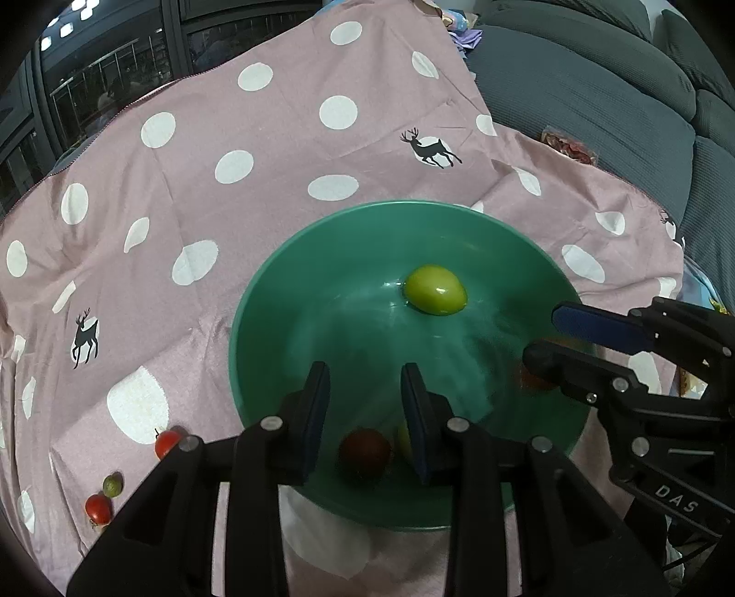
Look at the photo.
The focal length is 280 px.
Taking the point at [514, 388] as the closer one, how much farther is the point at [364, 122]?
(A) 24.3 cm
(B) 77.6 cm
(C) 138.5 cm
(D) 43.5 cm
A

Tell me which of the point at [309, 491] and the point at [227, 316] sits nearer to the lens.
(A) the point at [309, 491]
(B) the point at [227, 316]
A

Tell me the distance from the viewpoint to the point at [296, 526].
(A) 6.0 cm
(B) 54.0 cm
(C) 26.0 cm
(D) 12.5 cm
D

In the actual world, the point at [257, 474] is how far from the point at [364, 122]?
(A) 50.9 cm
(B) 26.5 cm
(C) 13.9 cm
A

